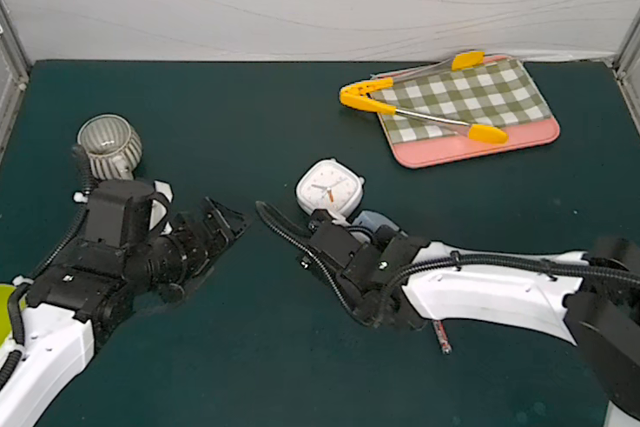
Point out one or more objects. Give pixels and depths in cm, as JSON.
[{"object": "pink tray checkered cloth", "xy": [441, 114], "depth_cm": 115.8}, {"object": "yellow steel tongs", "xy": [359, 95], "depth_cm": 115.7}]
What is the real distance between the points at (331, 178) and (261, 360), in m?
0.300
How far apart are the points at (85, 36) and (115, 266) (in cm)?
71.6
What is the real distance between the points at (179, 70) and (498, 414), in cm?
79.7
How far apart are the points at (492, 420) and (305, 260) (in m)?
0.360
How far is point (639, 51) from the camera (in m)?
1.223
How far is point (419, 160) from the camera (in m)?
1.084
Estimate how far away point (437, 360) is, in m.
0.876
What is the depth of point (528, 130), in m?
1.132
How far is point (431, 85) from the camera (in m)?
1.200
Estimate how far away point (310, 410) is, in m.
0.840
